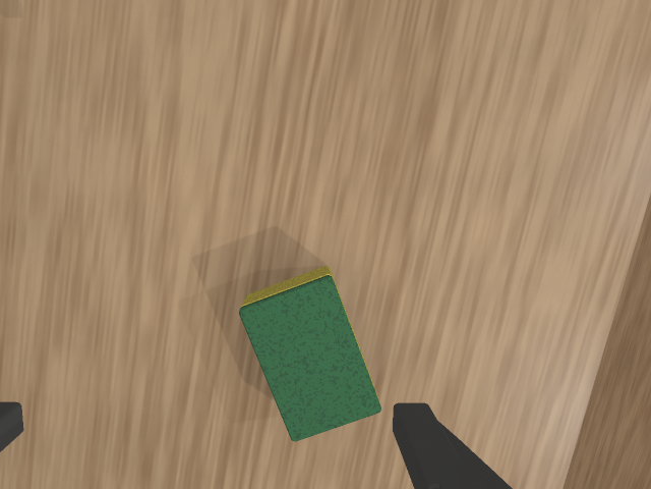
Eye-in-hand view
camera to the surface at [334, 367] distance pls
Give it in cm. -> Roughly 29.0 cm.
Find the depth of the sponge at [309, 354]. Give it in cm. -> Maybe 28.8 cm.
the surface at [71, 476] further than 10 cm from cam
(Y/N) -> Y
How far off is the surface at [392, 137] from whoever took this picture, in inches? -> Its depth is about 12.0 in.
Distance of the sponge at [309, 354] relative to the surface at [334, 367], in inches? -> About 0.7 in, straight-line.
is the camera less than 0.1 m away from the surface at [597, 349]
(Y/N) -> N
